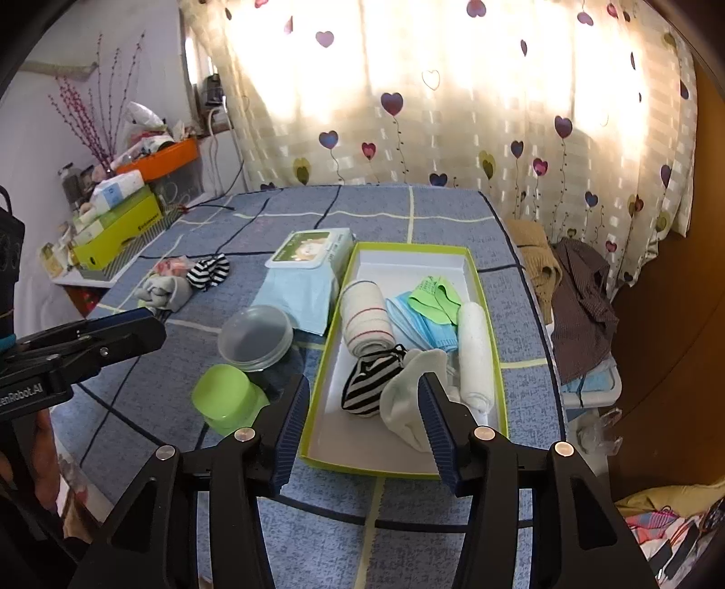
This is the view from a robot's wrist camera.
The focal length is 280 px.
- Between the spot at 271,277 and the spot at 480,122, what's closest to the camera?
- the spot at 271,277
- From this vantage point, how far off is the spot at 525,185? I need it in centimetres.
- around 60.6 centimeters
- Which is the more faraway one, the spot at 557,378 or the spot at 272,115?
- the spot at 272,115
- Can you tell how far the spot at 535,276 is from the camera? I need it in centimetres.
- around 47.5 centimeters
- Depth estimate for the spot at 353,373, please. I need it in centimetres.
- around 24.1 centimeters
- Not the pixel distance, the real one: how far is the spot at 271,277 from the spot at 525,185? I need it in centimetres.
- around 69.6 centimeters
